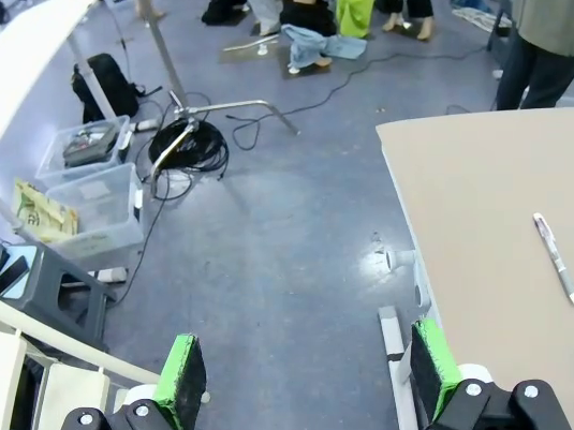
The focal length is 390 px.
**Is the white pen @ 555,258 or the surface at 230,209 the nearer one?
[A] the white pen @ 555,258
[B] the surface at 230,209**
A

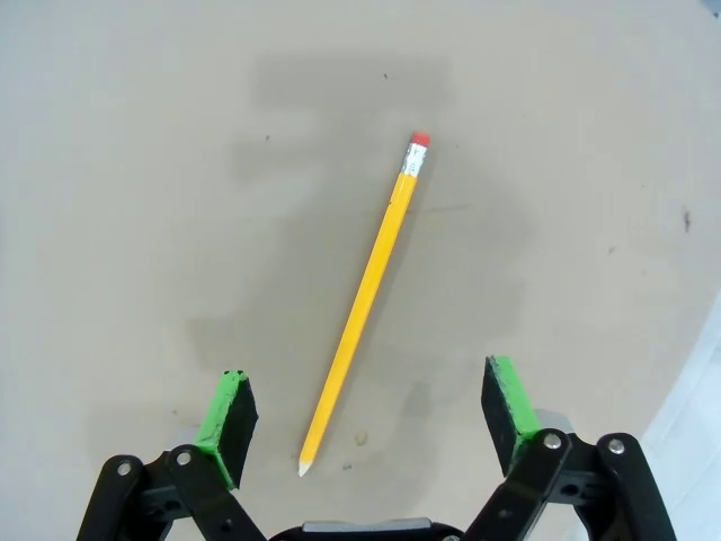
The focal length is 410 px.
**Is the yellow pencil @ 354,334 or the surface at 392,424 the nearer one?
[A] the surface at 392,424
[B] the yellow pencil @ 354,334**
B

